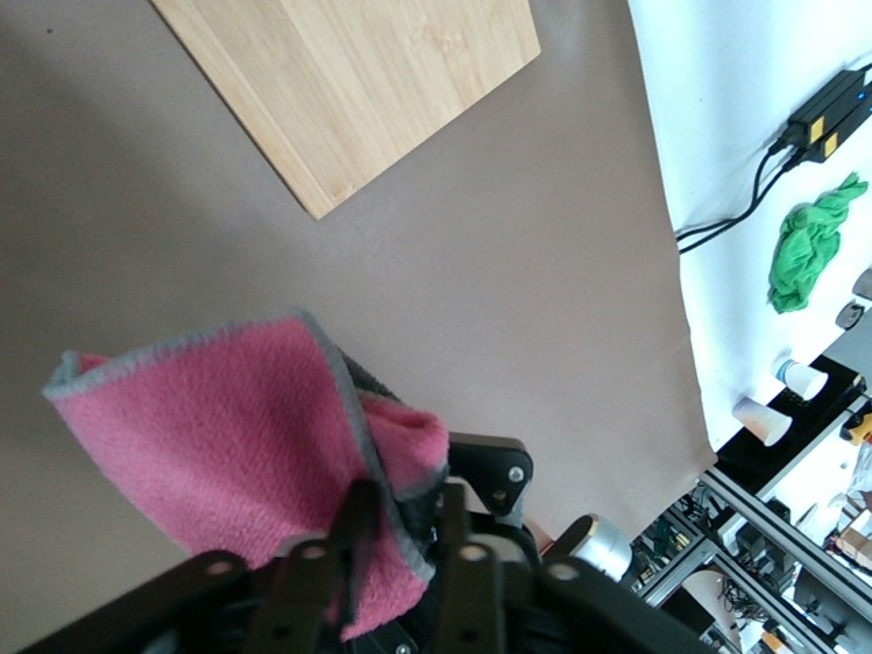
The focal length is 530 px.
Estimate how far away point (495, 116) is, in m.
0.47
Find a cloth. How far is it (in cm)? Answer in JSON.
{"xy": [237, 432], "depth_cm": 15.3}
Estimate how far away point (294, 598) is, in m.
0.10
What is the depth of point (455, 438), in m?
0.24
